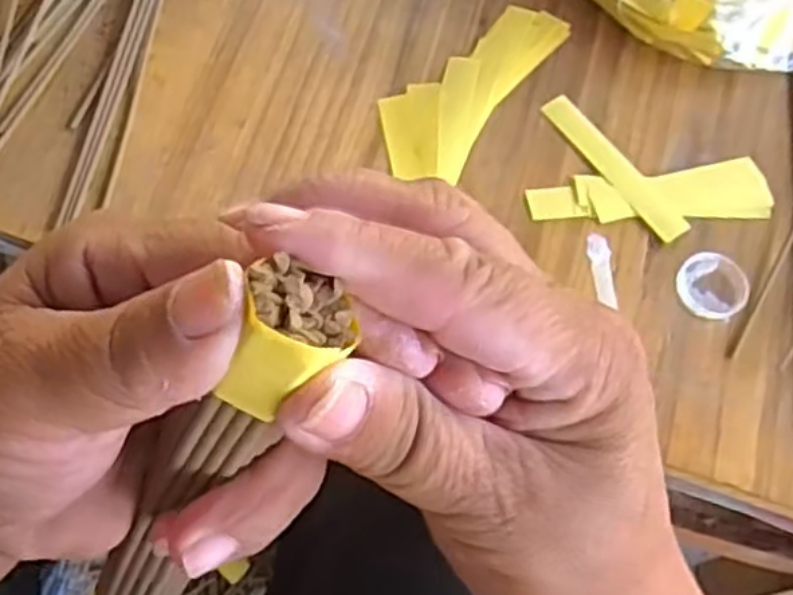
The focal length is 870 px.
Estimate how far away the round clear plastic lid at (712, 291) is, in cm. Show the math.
Opposite edges: (675, 286), (749, 286)
Real span ≈ 4.2 cm
Span in the image = 749 − 675 = 74 px
Depth = focal length × real span / span in the image = 870 × 4.2 / 74 = 49.4 cm
